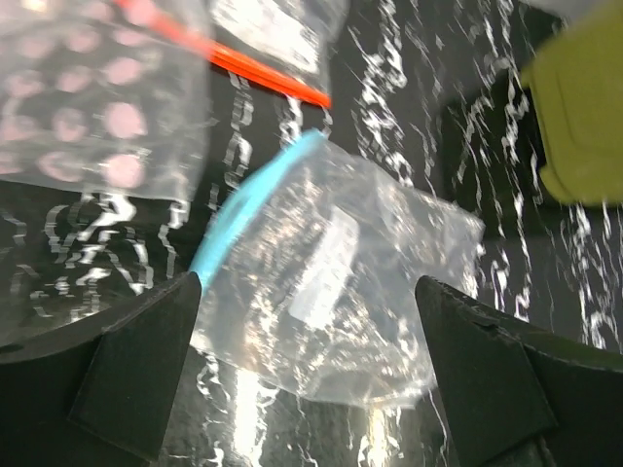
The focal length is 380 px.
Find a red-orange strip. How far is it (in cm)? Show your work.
Pixel: (221, 55)
Endpoints: (154, 20), (327, 107)
Apparent span = sqrt((327 - 154)^2 + (107 - 20)^2) = 194 px
True span: about 18.8 cm
Depth = focal length * true span / apparent span = 380 * 18.8 / 194 = 36.8 cm
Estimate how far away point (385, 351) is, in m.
0.398
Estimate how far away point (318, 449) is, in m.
0.355
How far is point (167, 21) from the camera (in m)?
0.325
